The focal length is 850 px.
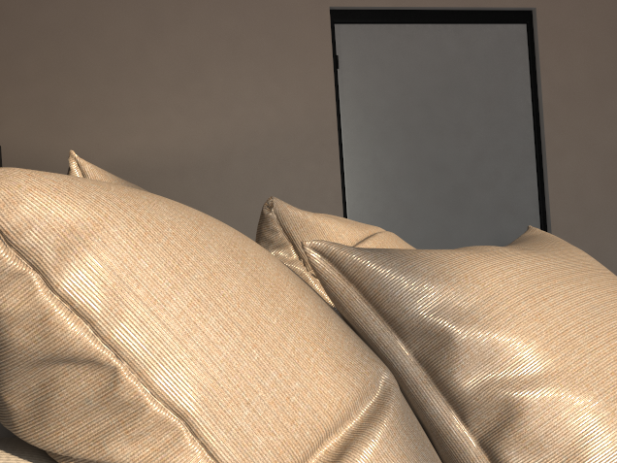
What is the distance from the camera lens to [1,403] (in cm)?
69

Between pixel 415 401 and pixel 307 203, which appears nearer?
pixel 415 401

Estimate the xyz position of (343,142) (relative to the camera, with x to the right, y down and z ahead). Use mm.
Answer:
(161, -402, 3859)

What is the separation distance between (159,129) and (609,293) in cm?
297

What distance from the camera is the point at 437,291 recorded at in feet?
2.59

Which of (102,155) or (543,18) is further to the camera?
(543,18)

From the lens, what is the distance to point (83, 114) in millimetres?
3602

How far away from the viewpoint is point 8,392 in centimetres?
67

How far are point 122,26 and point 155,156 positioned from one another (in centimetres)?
56

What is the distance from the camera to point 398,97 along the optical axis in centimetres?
392

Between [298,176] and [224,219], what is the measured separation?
1.24ft

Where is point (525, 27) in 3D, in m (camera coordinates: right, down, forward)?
(1.04, -0.97, 4.05)

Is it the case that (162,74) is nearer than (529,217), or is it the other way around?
(162,74)

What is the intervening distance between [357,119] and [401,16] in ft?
1.71

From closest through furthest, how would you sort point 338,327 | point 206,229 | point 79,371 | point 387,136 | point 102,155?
point 79,371 → point 206,229 → point 338,327 → point 102,155 → point 387,136

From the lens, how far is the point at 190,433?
659 millimetres

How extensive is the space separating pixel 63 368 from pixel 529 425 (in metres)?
0.40

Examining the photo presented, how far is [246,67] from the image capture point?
3738 millimetres

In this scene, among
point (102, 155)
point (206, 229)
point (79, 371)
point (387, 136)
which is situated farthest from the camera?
point (387, 136)

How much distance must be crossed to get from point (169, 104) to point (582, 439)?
3.13m

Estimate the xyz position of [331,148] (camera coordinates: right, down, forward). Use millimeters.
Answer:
(103, -365, 3792)

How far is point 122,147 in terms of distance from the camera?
3.62m

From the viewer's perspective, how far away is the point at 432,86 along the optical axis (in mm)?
3950
